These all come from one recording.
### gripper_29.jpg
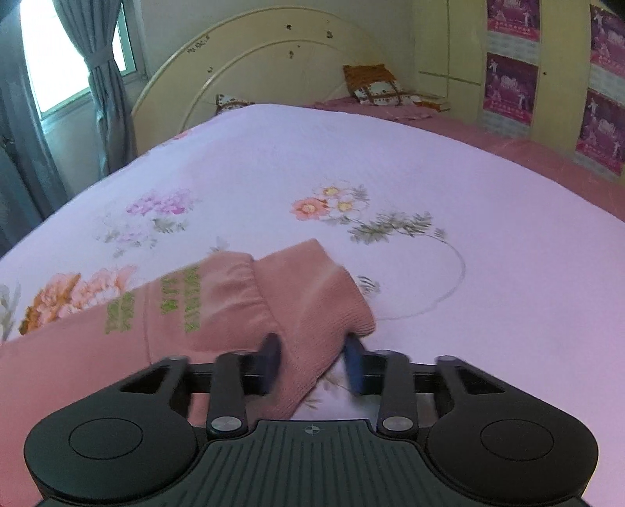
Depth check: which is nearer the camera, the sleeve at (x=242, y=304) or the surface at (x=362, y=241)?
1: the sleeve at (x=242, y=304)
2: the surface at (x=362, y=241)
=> 1
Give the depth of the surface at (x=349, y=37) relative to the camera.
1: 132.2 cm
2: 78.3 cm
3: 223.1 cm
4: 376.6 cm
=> 1
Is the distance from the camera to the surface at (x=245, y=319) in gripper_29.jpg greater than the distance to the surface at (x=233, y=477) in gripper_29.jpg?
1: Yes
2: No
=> 1
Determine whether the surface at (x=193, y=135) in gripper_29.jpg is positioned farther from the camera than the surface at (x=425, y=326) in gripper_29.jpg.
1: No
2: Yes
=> 2
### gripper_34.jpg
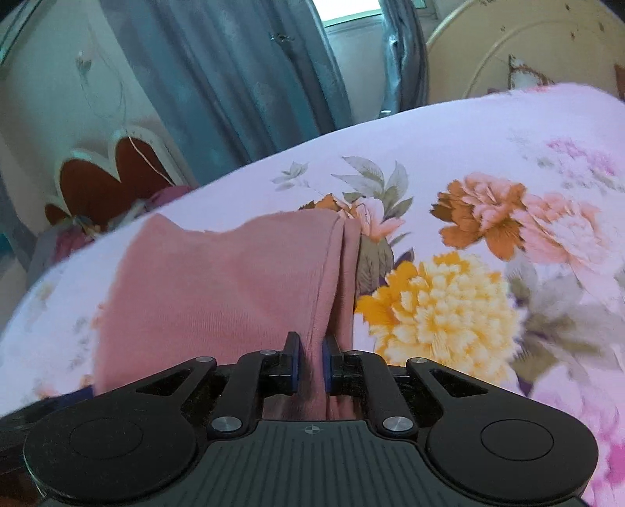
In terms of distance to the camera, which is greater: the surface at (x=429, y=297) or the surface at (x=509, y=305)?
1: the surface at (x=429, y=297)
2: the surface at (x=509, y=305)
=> 1
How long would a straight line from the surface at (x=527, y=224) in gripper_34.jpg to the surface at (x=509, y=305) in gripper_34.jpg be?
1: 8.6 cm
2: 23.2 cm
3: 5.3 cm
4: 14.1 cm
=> 1
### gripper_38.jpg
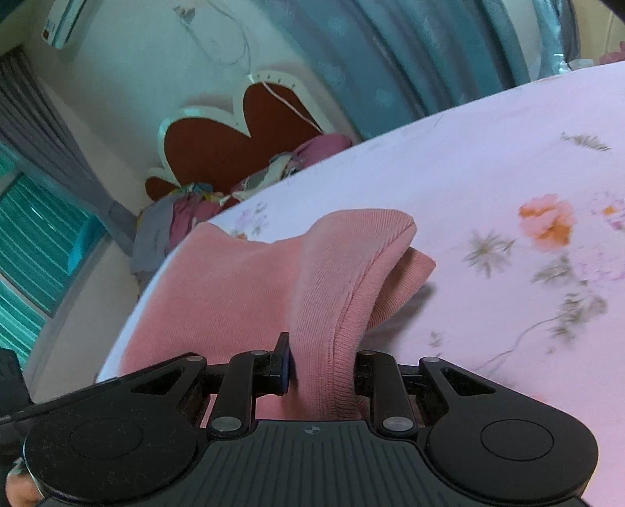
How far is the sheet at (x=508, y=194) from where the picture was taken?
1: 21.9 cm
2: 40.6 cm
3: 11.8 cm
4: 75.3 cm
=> 1
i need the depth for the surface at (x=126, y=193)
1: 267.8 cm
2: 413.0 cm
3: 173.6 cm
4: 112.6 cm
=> 3
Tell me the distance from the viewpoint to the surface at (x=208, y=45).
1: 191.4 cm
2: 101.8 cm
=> 2
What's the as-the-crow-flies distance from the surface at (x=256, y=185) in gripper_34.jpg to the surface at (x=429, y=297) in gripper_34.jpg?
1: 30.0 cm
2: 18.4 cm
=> 1
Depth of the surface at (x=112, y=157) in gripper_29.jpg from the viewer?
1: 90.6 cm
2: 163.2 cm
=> 1
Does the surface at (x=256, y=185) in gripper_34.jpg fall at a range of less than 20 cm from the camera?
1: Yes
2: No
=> 2
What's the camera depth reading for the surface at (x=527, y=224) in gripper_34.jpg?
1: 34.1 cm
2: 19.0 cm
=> 2
